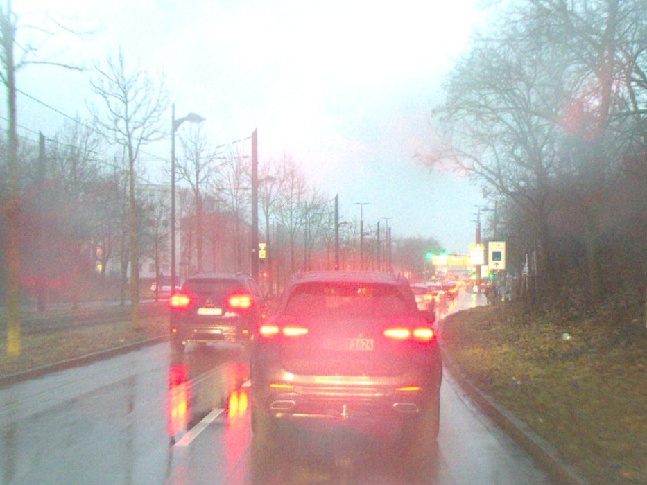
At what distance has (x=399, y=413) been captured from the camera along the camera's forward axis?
32.6ft

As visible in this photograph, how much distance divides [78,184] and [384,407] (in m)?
52.6

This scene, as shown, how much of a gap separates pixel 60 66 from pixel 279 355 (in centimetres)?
1169

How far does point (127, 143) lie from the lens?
29.9 metres

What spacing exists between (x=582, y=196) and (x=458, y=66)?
4.79 metres

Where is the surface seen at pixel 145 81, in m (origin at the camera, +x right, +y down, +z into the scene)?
(-4.73, -4.10, 30.32)

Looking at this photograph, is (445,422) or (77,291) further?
(77,291)

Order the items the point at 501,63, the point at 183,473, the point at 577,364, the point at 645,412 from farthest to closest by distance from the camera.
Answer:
the point at 501,63, the point at 577,364, the point at 645,412, the point at 183,473

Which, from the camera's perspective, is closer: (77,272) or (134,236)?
(134,236)

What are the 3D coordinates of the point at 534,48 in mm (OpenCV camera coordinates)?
(4867, -4258, 25860)

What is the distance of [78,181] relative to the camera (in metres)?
60.6

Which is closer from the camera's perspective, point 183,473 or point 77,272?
point 183,473

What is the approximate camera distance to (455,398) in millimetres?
9910

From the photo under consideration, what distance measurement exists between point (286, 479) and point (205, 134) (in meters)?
31.0

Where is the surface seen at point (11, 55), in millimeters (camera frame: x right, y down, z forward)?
(-5381, -3061, 19649)

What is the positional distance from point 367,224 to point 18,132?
11.6 m

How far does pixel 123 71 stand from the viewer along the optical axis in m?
30.0

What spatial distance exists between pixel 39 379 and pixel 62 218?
45001 millimetres

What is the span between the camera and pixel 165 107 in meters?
30.1

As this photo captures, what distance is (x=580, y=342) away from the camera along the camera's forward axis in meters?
20.4

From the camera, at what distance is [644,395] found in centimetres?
1199

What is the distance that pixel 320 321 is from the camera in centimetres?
996

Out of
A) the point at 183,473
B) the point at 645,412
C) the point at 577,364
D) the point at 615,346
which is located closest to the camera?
the point at 183,473
